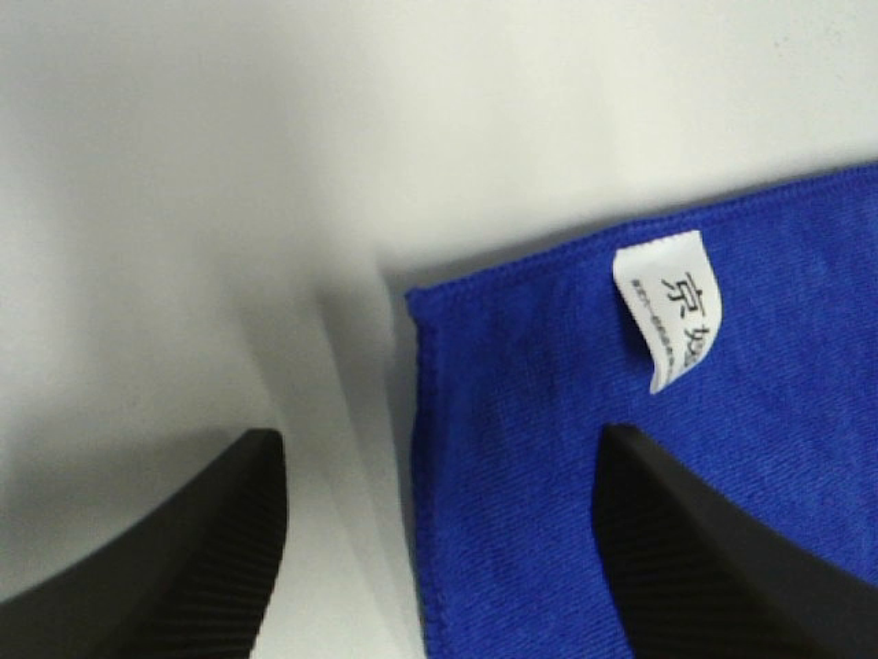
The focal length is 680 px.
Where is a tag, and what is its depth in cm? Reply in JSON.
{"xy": [668, 309], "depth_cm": 15.0}
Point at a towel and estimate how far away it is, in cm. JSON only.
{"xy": [549, 455], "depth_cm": 14.8}
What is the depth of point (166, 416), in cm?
12.0
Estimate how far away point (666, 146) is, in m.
0.16
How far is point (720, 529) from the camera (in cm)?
8.4
